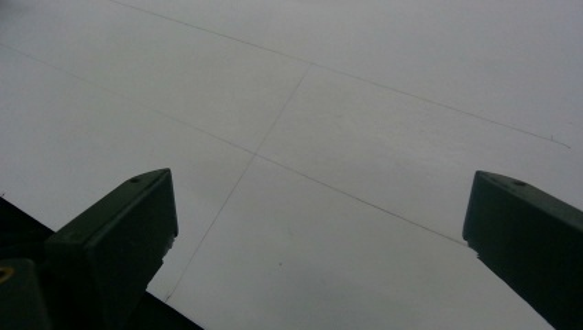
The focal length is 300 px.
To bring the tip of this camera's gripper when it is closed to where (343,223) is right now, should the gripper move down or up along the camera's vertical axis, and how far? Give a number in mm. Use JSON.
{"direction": "down", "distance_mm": 30}

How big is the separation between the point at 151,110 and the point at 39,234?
0.375ft

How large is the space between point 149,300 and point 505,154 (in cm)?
24.4

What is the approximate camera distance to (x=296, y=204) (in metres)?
0.195

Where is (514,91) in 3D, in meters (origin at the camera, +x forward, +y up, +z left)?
(0.217, 0.054, -0.164)

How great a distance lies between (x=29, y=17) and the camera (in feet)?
0.994

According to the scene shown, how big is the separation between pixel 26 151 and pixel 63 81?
0.069 metres

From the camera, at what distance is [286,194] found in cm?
19.8

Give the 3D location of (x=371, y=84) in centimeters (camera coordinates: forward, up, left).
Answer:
(23.1, 6.2, -6.3)

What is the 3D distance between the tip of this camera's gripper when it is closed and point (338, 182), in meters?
0.090

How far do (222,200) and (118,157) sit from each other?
0.295 feet

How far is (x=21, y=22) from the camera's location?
300mm

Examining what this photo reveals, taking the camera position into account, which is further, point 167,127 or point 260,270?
point 167,127

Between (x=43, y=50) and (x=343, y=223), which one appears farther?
(x=43, y=50)

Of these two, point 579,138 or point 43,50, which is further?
point 43,50

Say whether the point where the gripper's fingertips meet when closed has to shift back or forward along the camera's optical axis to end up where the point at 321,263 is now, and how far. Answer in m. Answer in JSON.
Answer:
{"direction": "forward", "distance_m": 0.065}

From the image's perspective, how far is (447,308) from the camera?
162mm

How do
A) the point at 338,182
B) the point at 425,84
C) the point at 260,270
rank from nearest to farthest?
the point at 260,270 → the point at 338,182 → the point at 425,84

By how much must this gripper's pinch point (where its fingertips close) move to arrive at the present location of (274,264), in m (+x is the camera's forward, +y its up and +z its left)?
(0.067, -0.054, 0.019)

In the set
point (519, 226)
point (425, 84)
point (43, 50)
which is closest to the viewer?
point (519, 226)

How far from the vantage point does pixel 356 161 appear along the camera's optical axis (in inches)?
8.03

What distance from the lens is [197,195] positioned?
203mm

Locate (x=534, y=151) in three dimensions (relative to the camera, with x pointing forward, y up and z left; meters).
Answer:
(0.196, 0.008, -0.161)

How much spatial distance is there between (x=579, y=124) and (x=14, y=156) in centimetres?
41.3

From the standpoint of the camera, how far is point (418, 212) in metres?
0.186

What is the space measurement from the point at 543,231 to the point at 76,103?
0.306 meters

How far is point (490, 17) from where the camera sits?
0.821ft
